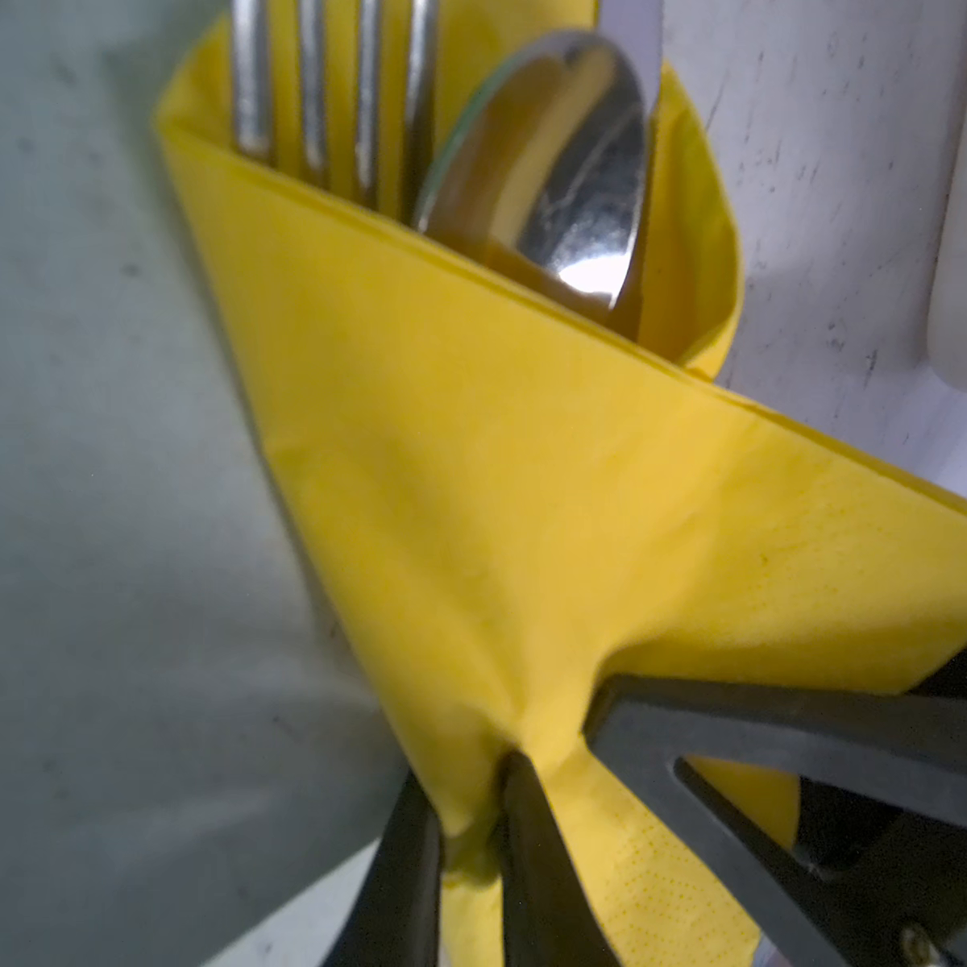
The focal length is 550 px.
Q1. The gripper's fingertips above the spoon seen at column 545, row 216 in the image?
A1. no

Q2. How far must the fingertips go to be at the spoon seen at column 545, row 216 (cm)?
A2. roughly 8.5 cm

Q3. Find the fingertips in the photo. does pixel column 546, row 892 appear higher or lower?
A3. lower

